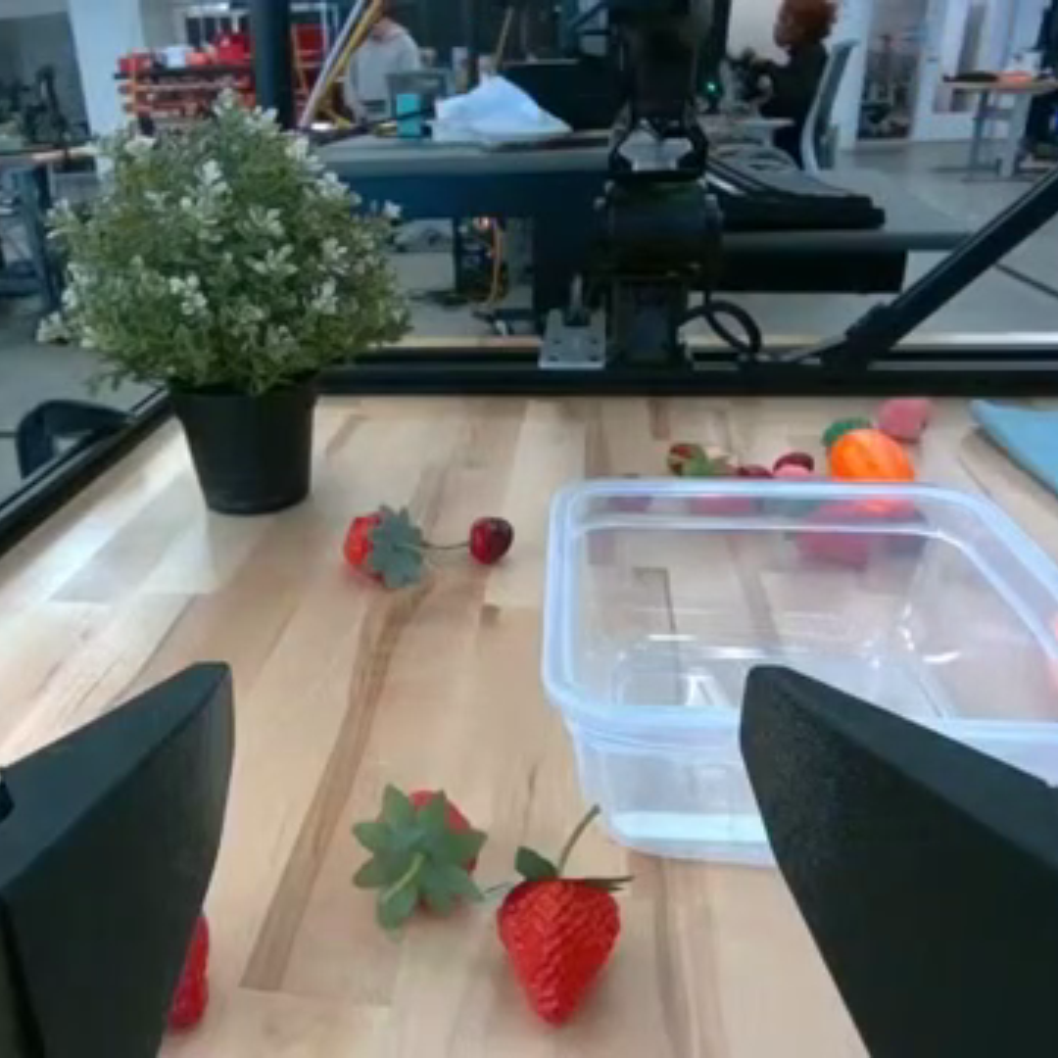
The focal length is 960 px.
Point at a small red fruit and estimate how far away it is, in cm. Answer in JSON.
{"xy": [492, 533], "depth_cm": 47.7}
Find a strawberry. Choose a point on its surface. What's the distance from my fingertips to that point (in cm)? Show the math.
Where the fingertips would meet: at (493, 704), depth: about 11.0 cm
Strawberry: at (556, 921), depth: about 25.4 cm
Forward = object depth - fingertip depth = 25.4 - 11.0 = 14.4 cm
Right of the fingertips: about 3.1 cm
Down from the fingertips: about 8.4 cm
Straight-line distance = sqrt(forward^2 + right^2 + down^2) = sqrt(14.4^2 + 3.1^2 + 8.4^2) = 17.0 cm
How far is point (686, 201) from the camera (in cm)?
63.7
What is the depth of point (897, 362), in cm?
65.2
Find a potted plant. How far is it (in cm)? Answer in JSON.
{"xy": [230, 292], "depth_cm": 46.8}
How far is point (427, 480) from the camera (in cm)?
57.0
